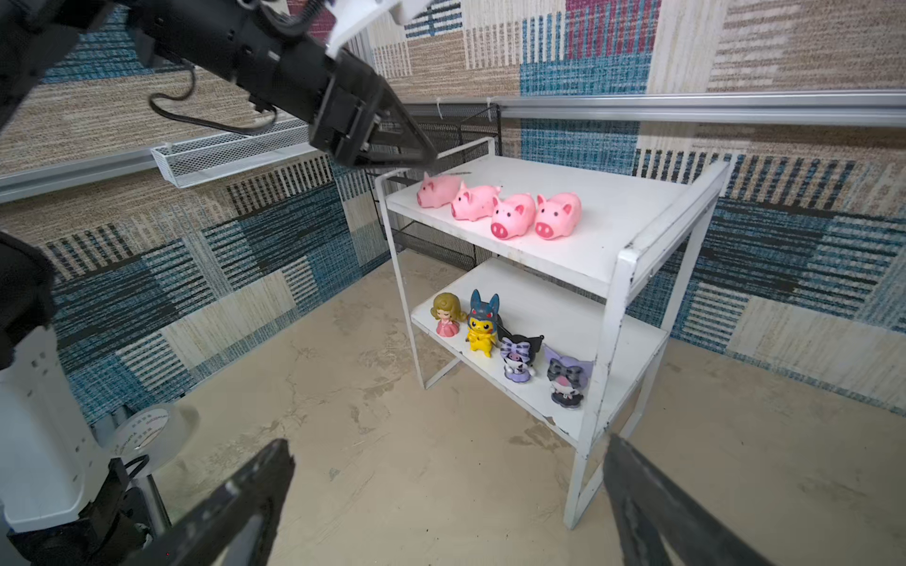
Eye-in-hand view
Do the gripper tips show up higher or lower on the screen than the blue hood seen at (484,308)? lower
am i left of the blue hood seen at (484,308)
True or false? true
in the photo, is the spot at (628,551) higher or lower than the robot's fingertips lower
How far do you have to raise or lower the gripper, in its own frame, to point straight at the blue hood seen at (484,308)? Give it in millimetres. down 113 mm
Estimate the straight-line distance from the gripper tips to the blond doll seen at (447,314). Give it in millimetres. 326 mm
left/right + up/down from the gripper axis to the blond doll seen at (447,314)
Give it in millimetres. right 3 mm, then down 141 mm
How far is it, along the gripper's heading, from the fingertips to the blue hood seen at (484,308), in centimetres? 26.2 cm
